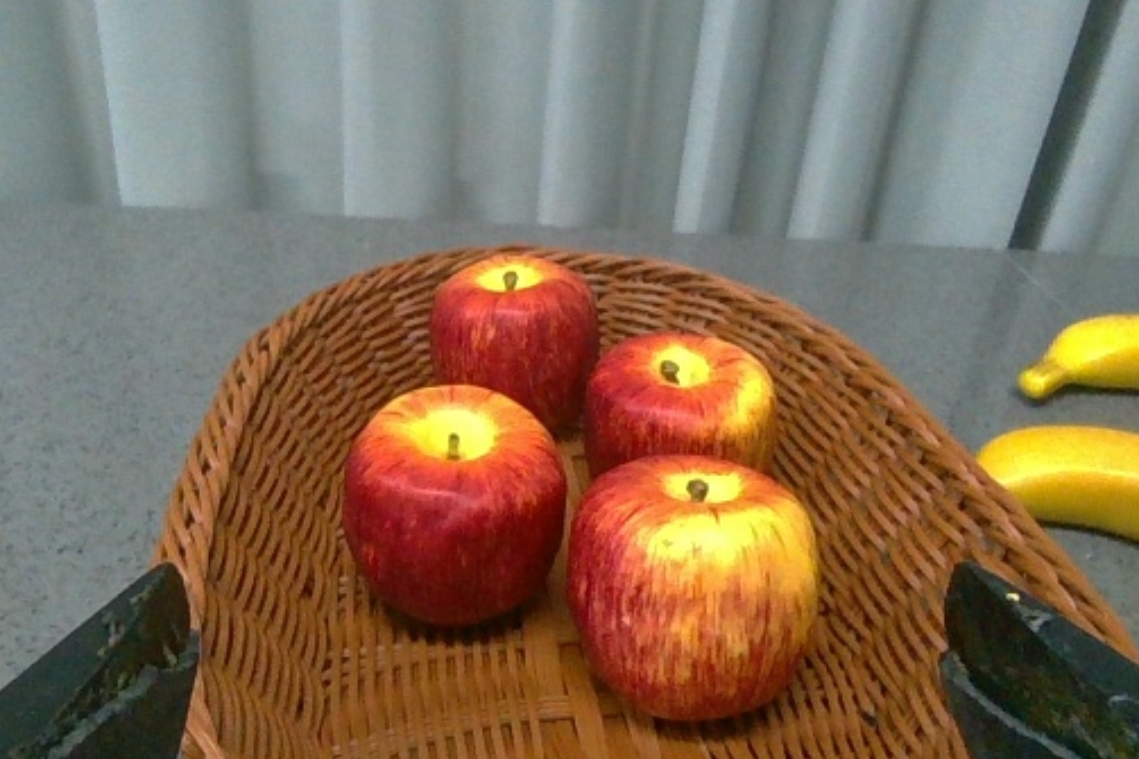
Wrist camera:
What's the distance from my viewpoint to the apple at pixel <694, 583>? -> 22 cm
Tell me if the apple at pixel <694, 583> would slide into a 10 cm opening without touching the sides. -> yes
